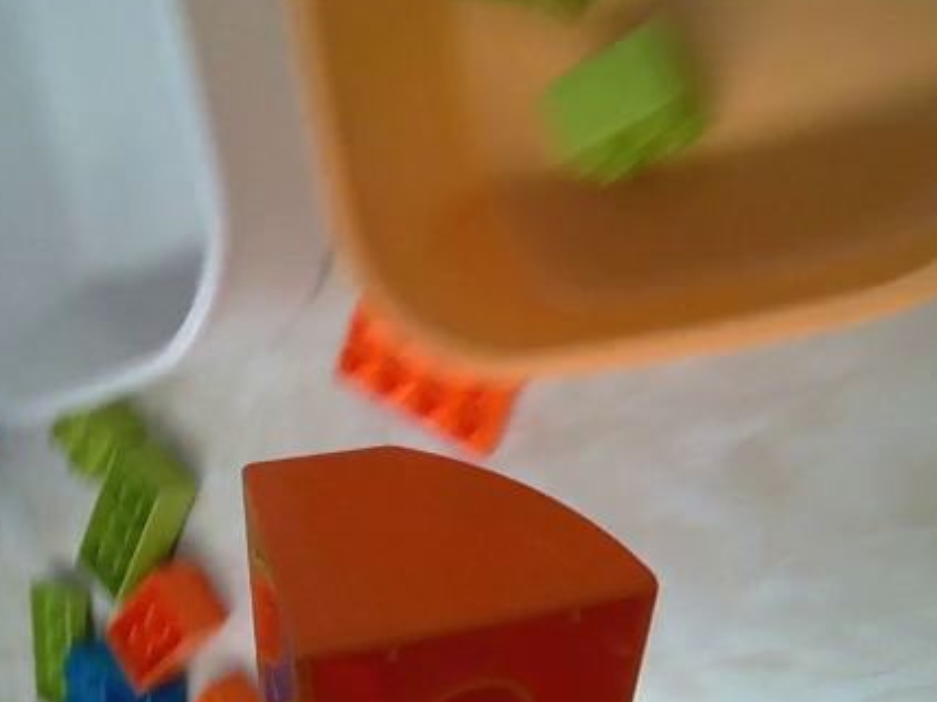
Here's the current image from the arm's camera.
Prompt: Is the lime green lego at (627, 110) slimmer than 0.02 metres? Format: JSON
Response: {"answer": false}

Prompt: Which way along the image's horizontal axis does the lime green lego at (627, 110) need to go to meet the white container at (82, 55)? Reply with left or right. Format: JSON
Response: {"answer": "left"}

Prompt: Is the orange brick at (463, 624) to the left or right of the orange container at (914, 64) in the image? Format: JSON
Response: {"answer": "left"}

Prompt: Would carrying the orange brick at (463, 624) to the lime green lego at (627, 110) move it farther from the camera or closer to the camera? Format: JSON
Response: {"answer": "farther"}

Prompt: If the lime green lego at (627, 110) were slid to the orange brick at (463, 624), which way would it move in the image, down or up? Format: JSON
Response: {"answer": "down"}

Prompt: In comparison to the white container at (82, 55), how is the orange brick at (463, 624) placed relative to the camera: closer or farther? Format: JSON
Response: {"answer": "closer"}

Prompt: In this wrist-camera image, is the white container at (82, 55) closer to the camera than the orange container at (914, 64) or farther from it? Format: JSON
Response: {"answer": "farther"}

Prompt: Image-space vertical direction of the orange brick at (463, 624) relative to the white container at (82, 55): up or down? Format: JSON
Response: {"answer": "down"}

